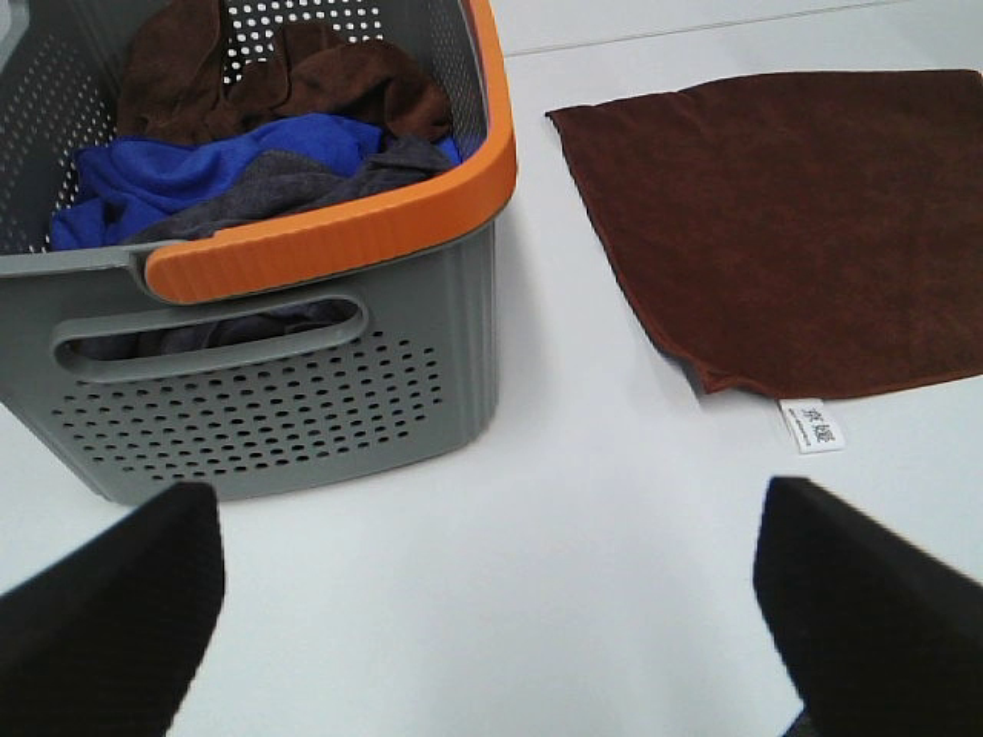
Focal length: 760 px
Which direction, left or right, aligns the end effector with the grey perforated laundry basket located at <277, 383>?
left
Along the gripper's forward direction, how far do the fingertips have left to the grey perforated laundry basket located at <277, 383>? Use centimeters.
about 20.1 centimeters
